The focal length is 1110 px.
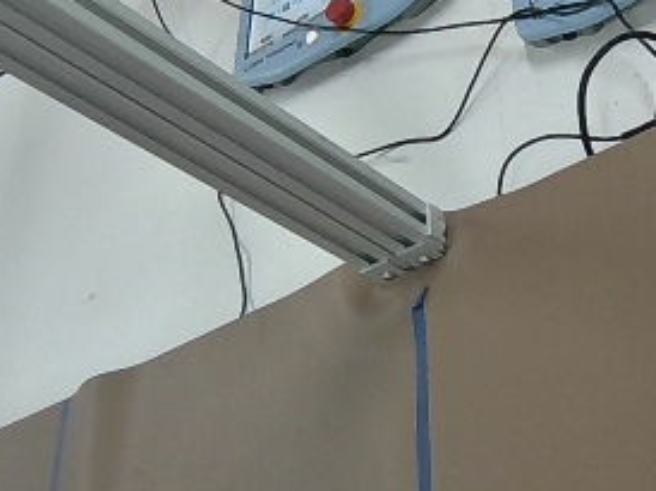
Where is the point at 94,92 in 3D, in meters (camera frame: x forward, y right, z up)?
(0.615, -0.123, 0.082)

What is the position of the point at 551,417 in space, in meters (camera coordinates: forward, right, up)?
(0.641, 0.130, -0.101)

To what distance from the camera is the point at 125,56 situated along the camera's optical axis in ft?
1.945

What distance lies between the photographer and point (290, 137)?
2.168 ft

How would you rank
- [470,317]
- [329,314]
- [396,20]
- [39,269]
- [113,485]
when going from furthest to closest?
[39,269]
[396,20]
[113,485]
[329,314]
[470,317]

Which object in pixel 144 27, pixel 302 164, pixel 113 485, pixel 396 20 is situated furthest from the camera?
pixel 396 20

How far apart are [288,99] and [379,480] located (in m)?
0.546

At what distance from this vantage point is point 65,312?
1.299m

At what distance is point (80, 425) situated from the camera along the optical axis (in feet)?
3.227

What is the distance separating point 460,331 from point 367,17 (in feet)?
1.489

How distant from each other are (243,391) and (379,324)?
136mm

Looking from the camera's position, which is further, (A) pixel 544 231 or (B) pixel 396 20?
(B) pixel 396 20

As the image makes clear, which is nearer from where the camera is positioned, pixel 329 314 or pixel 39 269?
pixel 329 314

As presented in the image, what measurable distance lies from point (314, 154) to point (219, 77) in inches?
3.05

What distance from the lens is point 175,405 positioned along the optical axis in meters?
0.904

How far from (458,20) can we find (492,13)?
4.2cm

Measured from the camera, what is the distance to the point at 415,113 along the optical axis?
101.0 centimetres

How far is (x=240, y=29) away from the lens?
1240 mm

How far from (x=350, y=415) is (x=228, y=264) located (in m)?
0.389

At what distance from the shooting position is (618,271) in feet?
2.117

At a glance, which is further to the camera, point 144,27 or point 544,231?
point 544,231

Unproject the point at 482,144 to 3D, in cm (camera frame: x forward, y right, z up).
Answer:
(93.1, 13.0, 8.5)

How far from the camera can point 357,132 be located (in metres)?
1.061
